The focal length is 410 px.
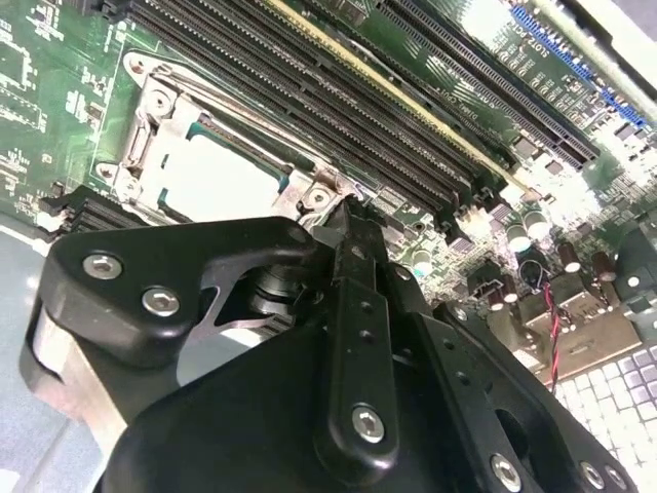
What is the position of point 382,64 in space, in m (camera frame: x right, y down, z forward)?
(0.018, -0.059, 0.133)

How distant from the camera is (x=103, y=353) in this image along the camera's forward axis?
0.222 ft

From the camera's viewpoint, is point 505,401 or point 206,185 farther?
point 206,185

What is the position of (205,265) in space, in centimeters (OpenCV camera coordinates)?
(-2.5, 0.4, 8.3)

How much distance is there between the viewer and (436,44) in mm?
119

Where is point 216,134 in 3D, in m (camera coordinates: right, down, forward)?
(-0.042, -0.042, 0.154)

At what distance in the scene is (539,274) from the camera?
0.167 meters

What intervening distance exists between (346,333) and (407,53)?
0.097 m

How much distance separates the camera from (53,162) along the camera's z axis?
180mm

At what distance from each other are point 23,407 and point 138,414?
5.86 inches

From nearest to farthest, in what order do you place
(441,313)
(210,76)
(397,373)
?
1. (397,373)
2. (441,313)
3. (210,76)

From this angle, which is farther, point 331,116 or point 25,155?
point 25,155

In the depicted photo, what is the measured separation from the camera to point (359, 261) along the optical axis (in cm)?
11.8

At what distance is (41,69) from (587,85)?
0.633 feet

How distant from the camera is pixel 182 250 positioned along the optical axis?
83 millimetres

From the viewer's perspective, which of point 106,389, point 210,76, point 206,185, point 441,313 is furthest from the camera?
point 206,185

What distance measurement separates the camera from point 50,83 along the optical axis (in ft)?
0.507

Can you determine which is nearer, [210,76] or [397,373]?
[397,373]

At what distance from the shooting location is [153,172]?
0.167 meters

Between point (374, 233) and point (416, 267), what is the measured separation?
49 mm

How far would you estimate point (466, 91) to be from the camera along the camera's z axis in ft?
0.446

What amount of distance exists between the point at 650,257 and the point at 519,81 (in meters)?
0.092

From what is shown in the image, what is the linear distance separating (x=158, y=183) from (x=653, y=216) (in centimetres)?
19.8
